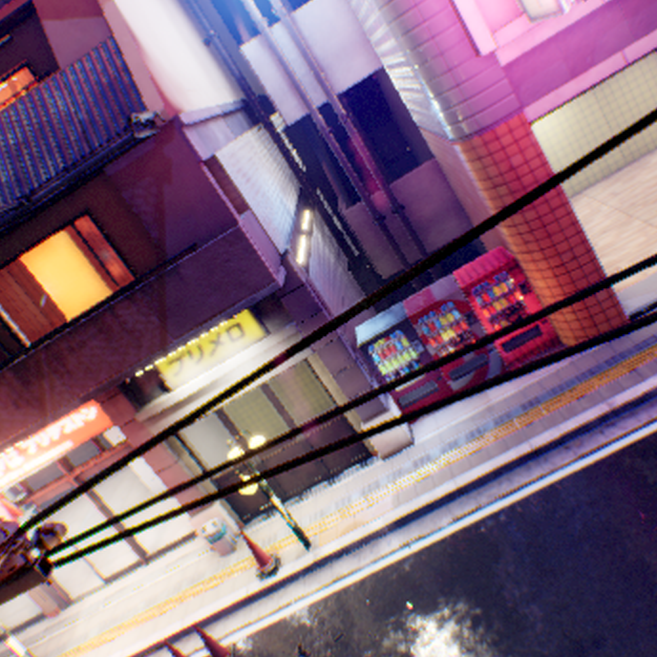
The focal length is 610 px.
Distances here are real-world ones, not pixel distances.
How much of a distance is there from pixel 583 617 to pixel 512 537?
1632mm

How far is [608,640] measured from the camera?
284 inches

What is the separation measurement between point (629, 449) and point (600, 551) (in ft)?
5.78

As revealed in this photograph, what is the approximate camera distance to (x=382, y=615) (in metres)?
9.34

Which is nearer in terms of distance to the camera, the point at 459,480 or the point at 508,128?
the point at 508,128

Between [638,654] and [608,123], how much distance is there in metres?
14.3

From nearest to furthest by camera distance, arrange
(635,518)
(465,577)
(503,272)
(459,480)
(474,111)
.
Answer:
(635,518) → (465,577) → (474,111) → (459,480) → (503,272)

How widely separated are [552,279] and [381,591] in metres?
5.91

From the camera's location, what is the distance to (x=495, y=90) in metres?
9.42

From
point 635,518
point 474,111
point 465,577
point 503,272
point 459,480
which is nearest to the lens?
point 635,518

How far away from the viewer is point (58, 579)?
1579 cm

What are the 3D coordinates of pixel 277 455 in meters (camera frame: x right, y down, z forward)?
(-0.98, 2.43, 12.36)

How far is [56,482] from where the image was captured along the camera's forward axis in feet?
43.1

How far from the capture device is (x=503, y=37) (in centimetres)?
898

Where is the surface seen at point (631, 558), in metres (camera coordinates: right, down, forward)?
(3.74, 2.79, 7.83)

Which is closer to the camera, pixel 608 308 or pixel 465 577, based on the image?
pixel 465 577

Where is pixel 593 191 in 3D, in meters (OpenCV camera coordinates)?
(7.58, -3.96, 17.07)

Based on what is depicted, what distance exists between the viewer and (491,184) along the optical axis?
1031 centimetres

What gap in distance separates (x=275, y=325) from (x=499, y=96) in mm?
5509

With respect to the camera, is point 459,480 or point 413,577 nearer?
point 413,577

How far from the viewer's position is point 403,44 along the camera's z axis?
9.64m

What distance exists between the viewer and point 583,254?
10.5 meters

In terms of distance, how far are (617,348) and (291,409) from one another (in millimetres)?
7645
